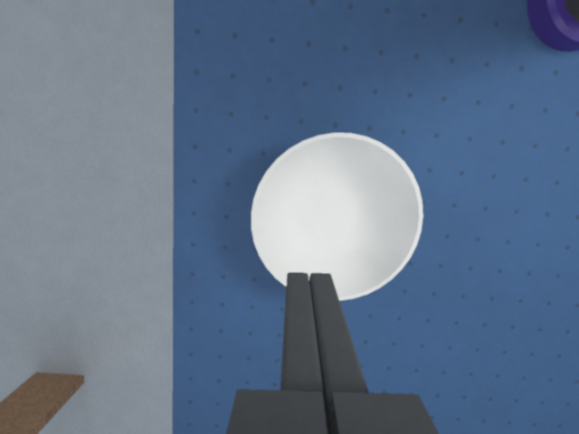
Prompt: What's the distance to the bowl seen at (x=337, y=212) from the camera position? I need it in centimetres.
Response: roughly 25.3 cm

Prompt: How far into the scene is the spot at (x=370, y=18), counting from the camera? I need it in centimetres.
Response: roughly 22.2 cm

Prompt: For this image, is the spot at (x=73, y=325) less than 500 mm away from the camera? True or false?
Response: false

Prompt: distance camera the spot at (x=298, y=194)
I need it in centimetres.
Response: roughly 24.8 cm

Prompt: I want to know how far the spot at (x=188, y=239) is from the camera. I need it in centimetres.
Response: roughly 26.0 cm

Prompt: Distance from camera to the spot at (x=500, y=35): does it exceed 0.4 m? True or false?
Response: false

